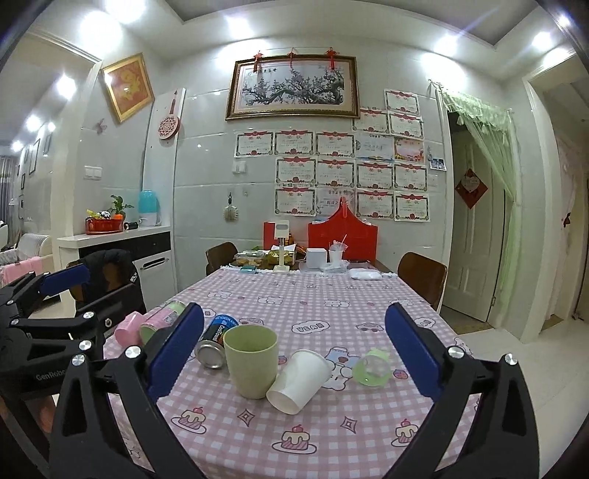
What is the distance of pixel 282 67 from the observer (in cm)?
138.0

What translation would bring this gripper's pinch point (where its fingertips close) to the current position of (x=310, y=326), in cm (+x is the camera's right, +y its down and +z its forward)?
(4.1, 17.7, 41.0)

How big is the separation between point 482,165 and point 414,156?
1100mm

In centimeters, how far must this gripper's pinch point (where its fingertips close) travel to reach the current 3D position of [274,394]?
21.5

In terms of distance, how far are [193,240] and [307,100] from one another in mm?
1345

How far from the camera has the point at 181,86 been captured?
1.497 m

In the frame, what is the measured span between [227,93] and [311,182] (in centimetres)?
99.7

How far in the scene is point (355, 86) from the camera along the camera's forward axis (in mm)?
1343

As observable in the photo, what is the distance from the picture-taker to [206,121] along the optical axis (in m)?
1.514

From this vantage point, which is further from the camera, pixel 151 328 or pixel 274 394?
pixel 151 328

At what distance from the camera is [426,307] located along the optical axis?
2.001ft

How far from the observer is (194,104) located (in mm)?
1506

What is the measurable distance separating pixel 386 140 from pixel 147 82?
2.076 m

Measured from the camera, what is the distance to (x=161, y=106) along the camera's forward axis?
4.927ft

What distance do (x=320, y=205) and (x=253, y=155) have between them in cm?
58.4

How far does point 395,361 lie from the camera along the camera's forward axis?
1.219 feet

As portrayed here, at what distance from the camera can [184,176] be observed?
1.584 meters

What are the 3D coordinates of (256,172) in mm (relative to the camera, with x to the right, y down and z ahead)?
(-252, -474, 1522)

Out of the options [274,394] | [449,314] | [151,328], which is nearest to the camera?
[274,394]

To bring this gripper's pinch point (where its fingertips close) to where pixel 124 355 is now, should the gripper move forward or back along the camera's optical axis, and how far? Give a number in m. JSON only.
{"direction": "back", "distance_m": 0.068}

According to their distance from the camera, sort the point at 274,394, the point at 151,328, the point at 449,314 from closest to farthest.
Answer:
1. the point at 274,394
2. the point at 151,328
3. the point at 449,314

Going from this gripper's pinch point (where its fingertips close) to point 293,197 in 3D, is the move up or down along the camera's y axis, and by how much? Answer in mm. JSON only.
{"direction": "up", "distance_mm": 330}

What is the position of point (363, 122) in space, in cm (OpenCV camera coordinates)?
(49.6, -83.5, 139.4)

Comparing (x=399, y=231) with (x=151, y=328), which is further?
(x=399, y=231)

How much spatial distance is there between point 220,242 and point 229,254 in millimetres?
339

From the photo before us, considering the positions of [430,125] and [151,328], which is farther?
[430,125]

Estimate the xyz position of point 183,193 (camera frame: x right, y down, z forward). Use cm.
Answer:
(-85.6, -36.5, 160.1)
